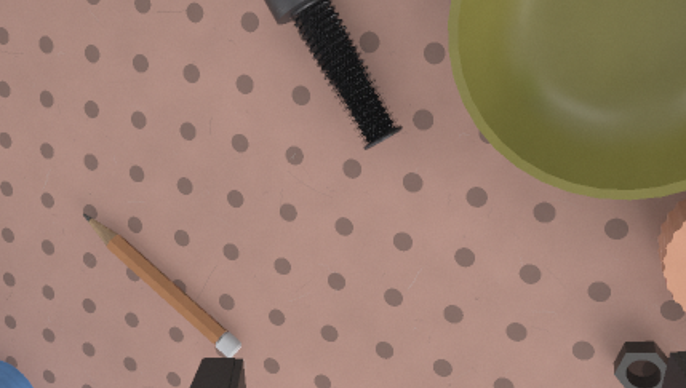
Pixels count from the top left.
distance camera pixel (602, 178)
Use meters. 0.205 m
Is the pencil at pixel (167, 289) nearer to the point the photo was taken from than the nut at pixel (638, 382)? No
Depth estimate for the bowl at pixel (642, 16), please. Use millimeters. 206 mm
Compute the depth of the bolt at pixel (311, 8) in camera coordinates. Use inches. 8.9 in
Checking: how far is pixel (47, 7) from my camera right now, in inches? 11.2 in
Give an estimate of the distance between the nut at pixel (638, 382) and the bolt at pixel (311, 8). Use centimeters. 16.9 cm
